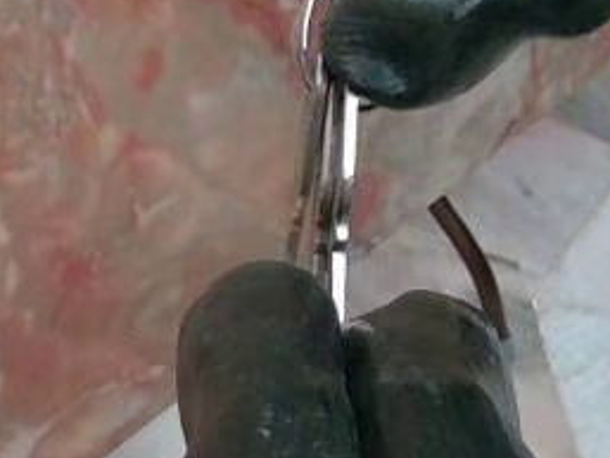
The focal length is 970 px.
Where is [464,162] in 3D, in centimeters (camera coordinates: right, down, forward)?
(13.3, -5.4, 81.6)

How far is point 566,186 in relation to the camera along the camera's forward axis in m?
1.127

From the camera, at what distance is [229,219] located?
633mm

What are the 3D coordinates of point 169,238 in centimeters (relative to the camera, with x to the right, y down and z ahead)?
(-8.5, 0.7, 60.2)

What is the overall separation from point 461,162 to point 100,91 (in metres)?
0.386

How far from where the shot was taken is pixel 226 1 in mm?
544

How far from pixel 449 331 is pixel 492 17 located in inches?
1.49

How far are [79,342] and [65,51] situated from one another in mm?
192

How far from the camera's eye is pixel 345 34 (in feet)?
0.356

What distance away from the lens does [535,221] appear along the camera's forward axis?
42.94 inches

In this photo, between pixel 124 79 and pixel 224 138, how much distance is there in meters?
0.094

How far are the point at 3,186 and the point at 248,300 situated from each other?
425 millimetres

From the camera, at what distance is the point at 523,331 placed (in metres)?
0.991

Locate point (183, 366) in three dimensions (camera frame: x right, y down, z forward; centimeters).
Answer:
(-1.2, 1.3, 9.2)

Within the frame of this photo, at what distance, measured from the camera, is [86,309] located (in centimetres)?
57.8

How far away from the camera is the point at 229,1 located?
0.545 meters

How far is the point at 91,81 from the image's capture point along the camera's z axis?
1.647 feet
